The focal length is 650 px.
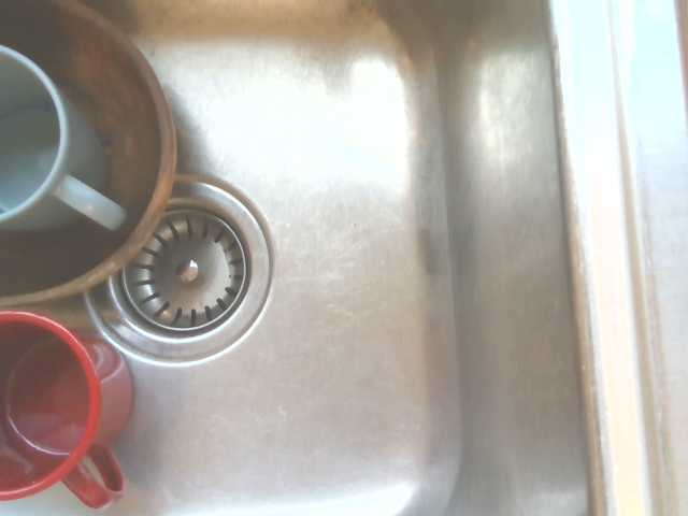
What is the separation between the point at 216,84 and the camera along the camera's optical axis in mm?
394

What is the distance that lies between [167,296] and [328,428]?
0.124m

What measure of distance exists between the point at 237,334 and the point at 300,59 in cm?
17.0

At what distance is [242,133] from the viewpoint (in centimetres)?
39.2

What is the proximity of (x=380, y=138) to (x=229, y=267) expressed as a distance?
4.69 inches

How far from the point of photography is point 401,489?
0.381 m

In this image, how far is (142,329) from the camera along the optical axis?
386 millimetres

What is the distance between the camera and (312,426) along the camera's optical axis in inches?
15.05

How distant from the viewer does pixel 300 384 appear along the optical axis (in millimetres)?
384

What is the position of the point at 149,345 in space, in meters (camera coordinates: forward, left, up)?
(0.385, 0.114, -0.051)

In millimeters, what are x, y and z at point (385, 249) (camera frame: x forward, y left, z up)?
(389, -25, 6)

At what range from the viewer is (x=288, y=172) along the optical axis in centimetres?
39.1

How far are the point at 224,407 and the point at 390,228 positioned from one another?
145 millimetres

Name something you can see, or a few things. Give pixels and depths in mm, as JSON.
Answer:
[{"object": "sink", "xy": [355, 215], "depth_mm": 390}]

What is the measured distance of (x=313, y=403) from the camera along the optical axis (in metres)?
0.383
